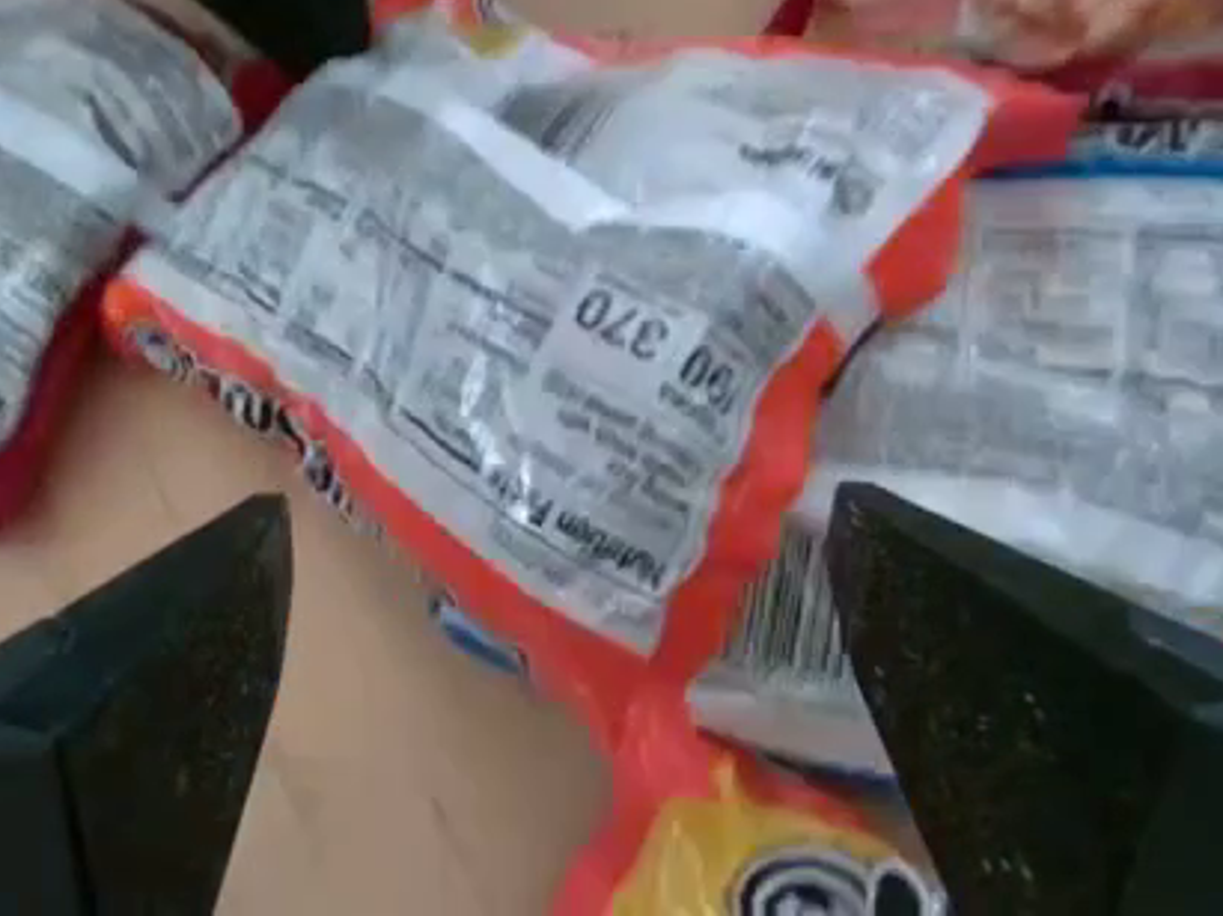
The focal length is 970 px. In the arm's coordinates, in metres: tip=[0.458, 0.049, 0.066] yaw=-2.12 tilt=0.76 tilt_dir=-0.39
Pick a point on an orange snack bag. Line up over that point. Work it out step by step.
Orange snack bag: at (546, 251)
Going straight down, the gripper lands at: (574, 590)
Offset right in the image ≈ -0.003 m
Offset up in the image ≈ 0.052 m
Image right, in the arm's axes = (cos(yaw), sin(yaw)) = (cos(-2.12), sin(-2.12)) = (-0.522, -0.853)
Image up, in the arm's axes = (-sin(yaw), cos(yaw)) = (0.853, -0.522)
Move = offset right · image right + offset up · image up = -0.003 · (-0.522, -0.853) + 0.052 · (0.853, -0.522) = (0.046, -0.025) m
Goal = tip + move = (0.458, 0.049) + (0.046, -0.025) = (0.504, 0.024) m
Distance to move = √(0.046² + (-0.025)²) = 0.052 m
Lined up already (within 0.02 m)? 0.052 ≥ 0.02, so no
